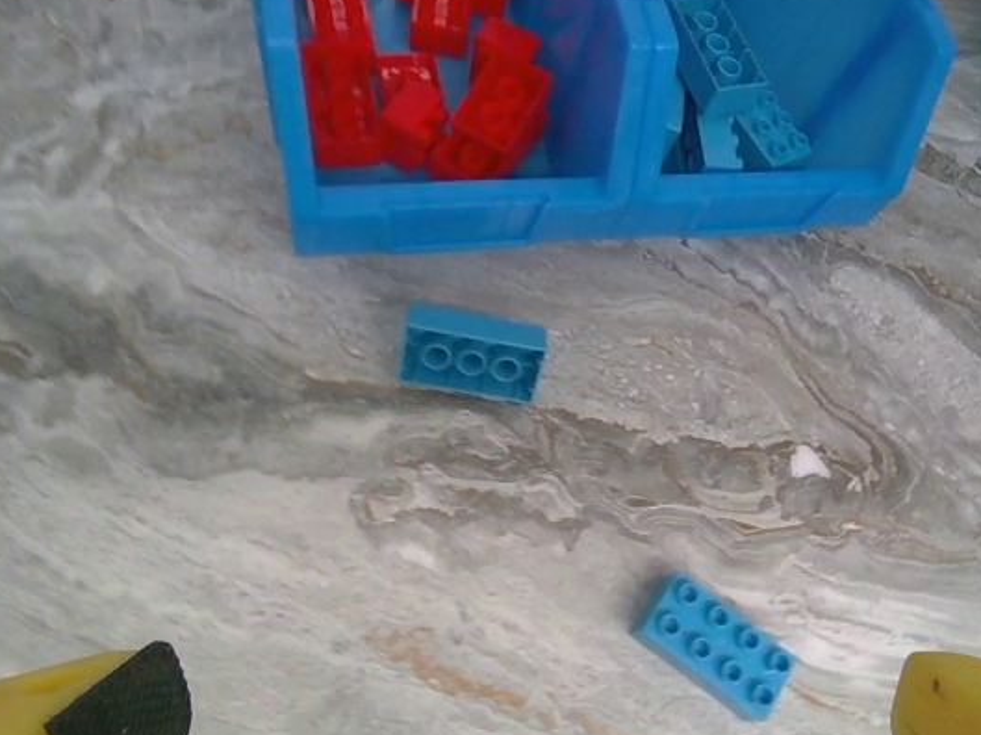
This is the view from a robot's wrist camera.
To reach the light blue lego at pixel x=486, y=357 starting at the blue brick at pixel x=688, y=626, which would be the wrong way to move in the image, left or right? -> right
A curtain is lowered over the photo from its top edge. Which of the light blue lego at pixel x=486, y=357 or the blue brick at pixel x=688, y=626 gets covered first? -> the light blue lego
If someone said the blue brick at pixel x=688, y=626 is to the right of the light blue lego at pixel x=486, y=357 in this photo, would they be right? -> yes
